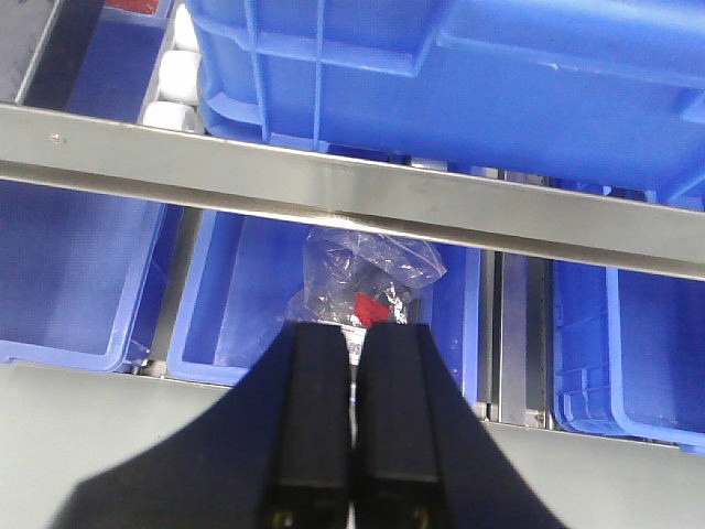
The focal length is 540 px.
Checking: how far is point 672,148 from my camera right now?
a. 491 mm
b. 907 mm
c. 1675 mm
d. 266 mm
d
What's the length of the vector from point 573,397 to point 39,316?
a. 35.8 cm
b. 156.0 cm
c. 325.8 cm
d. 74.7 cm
d
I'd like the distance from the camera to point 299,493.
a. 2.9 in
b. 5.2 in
a
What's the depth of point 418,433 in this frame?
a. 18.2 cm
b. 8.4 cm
b
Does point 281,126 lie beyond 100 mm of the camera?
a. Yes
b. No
a
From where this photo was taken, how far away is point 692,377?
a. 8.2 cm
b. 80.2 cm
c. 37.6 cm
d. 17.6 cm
b
